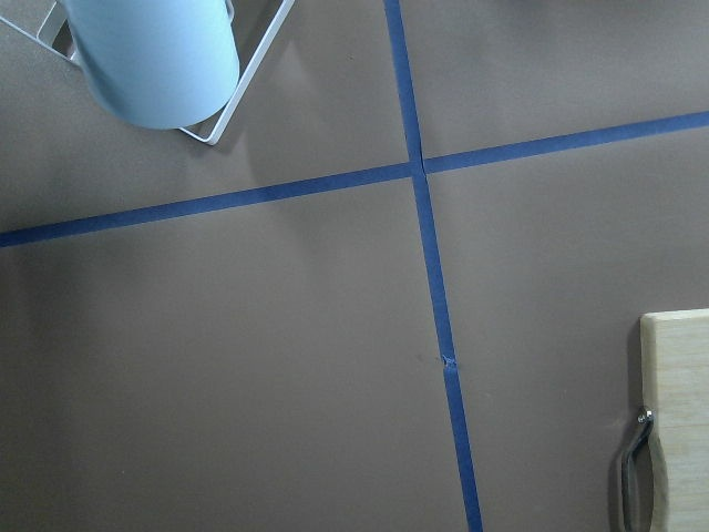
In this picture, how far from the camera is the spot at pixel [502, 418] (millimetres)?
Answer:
Looks like 356 millimetres.
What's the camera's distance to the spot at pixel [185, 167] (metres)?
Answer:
Approximately 0.349 metres.
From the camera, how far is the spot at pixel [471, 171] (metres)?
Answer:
I'd say 0.345 metres.
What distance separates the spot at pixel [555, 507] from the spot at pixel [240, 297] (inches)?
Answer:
Looks like 10.4 inches.
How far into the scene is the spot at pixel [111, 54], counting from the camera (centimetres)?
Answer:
About 21.9 centimetres from the camera.
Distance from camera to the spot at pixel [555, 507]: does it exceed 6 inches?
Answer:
Yes
